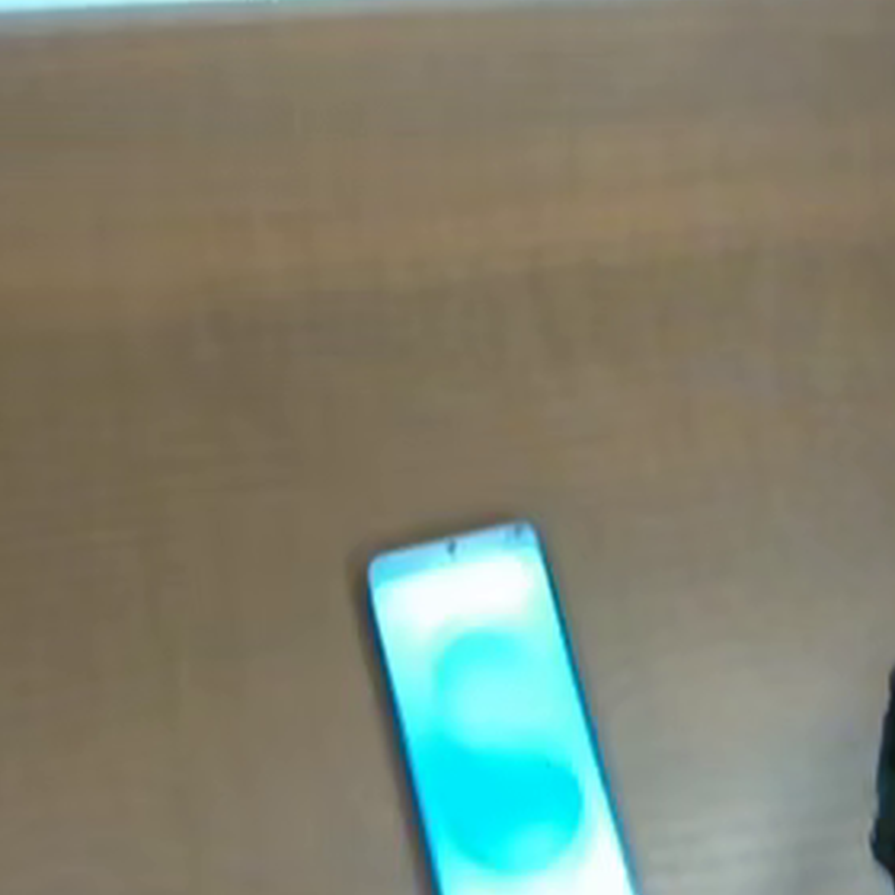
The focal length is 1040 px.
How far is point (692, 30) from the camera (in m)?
0.514
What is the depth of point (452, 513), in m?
0.431
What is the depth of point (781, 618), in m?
0.444
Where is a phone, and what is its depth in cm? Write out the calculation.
Position in the image: (474, 653)
Edge pixels: (409, 775), (589, 728)
Span in pixels = √((589 - 409)² + (775 - 728)²) = 186 px
Physical span ≈ 7.3 cm
Depth = focal length · physical span / span in pixels = 1040 · 7.3 / 186 = 40.8 cm
